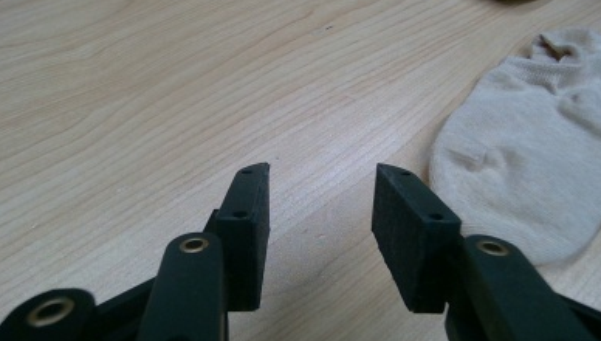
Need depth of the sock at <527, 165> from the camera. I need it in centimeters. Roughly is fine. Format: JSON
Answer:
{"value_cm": 16}
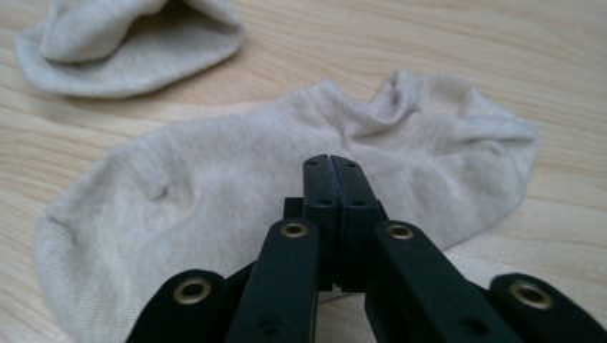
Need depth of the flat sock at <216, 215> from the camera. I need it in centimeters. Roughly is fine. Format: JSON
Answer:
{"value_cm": 11}
